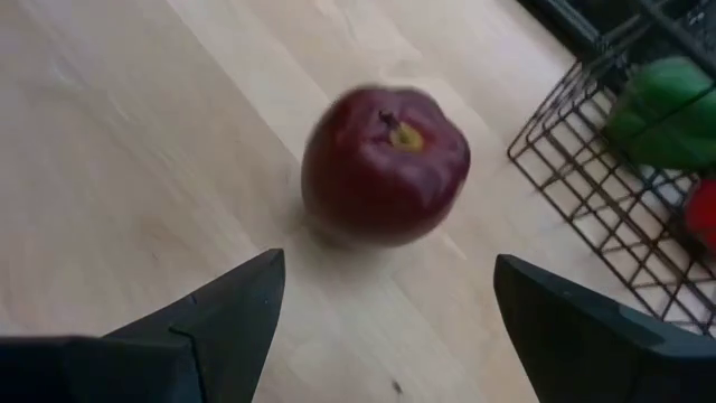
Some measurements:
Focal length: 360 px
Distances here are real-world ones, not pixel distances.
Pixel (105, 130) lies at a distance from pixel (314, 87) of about 5 inches.
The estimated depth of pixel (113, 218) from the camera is 7 inches.
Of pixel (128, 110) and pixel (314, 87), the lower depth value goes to pixel (128, 110).
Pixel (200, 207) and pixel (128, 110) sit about 3 inches from each other.
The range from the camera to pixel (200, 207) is 7 inches.
